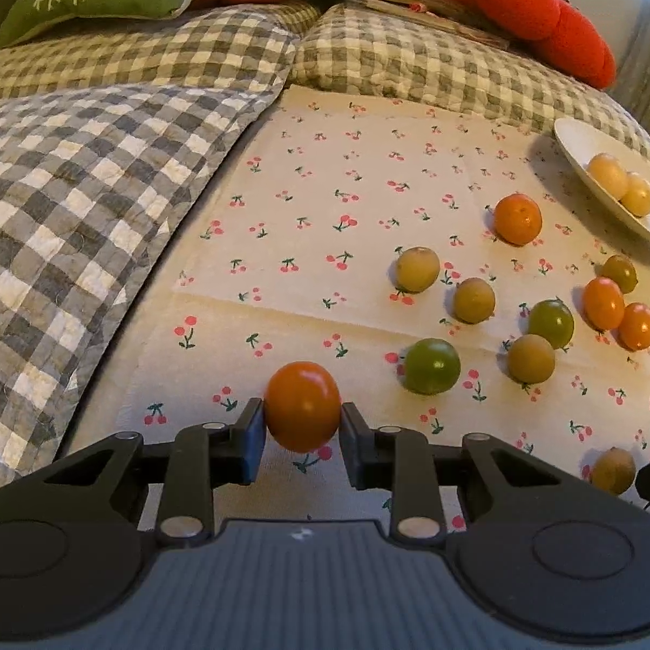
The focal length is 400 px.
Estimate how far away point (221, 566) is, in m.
0.051
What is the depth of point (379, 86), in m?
0.372
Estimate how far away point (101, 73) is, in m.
0.322
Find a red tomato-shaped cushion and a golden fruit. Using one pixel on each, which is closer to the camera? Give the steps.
Red tomato-shaped cushion: at (575, 49), depth ≈ 36.2 cm
Golden fruit: at (416, 271), depth ≈ 21.6 cm
Depths: 21.6 < 36.2
Answer: golden fruit
